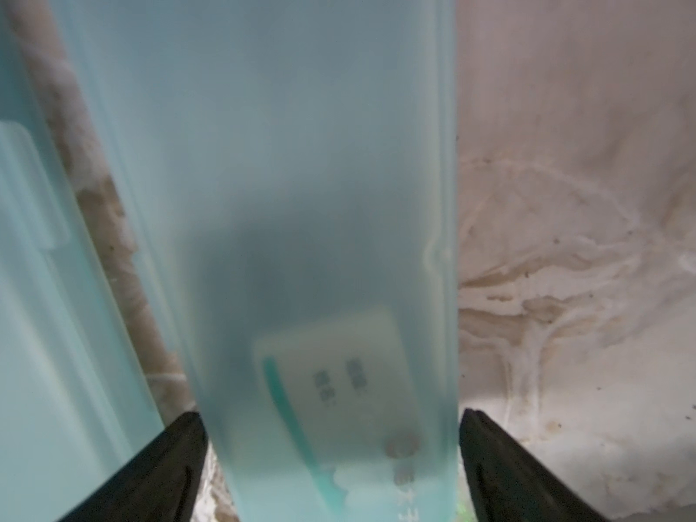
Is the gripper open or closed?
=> The gripper is open, as its two fingertips are apart.
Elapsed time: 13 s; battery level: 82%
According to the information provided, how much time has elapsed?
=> The elapsed time is 13 seconds.
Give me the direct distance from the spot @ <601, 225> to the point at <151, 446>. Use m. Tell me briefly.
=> Just about 0.146 metres.
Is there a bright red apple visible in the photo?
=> No, there is no bright red apple visible in the photo.
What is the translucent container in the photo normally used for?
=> Storing or holding items.
